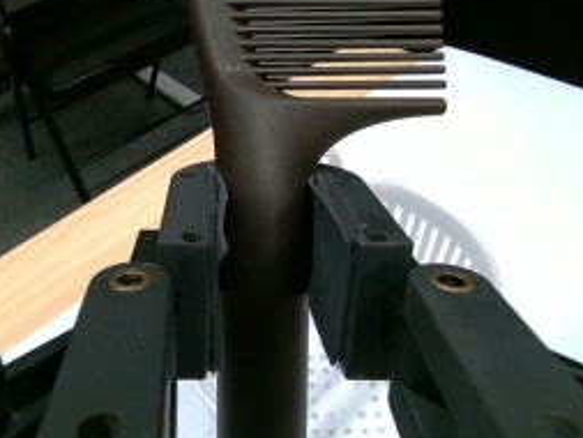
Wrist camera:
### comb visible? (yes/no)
yes

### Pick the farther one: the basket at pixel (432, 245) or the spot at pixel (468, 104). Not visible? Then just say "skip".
spot at pixel (468, 104)

